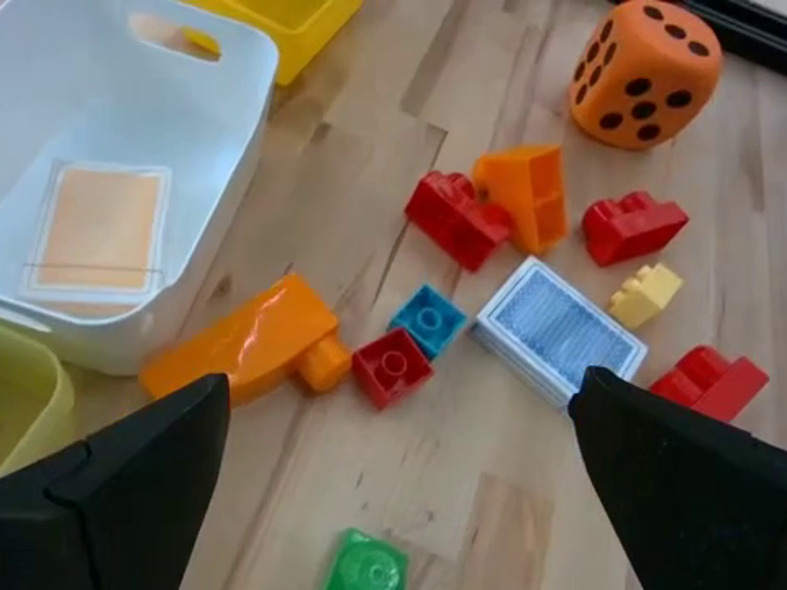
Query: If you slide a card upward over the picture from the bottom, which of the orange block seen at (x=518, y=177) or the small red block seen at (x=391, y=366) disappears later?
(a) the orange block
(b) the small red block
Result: (a) the orange block
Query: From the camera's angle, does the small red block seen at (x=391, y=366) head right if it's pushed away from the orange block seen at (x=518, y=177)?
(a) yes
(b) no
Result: (b) no
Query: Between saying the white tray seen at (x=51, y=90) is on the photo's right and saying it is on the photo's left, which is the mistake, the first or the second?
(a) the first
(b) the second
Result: (a) the first
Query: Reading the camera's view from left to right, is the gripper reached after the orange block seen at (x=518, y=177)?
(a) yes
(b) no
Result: (b) no
